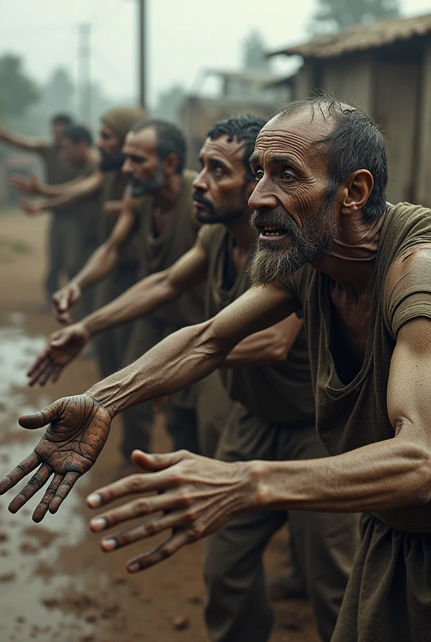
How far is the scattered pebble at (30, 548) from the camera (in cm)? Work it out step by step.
Edges: (19, 546), (38, 550)
Physical size ≈ 9.9 cm
Apparent size = √((38 - 19)² + (550 - 546)²) = 19 px
Focal length ≈ 800 px
Depth = focal length · physical size / apparent size = 800 · 9.9 / 19 = 416.8 cm
